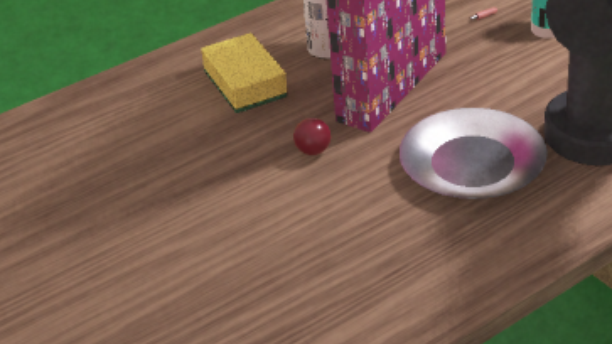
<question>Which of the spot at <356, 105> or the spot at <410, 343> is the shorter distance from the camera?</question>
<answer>The spot at <410, 343></answer>
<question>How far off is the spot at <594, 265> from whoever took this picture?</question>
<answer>4.3ft</answer>
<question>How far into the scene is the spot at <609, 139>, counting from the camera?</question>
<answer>4.6ft</answer>
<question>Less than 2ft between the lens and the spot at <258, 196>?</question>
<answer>No</answer>
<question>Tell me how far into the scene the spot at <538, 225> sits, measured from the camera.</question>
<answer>4.4ft</answer>
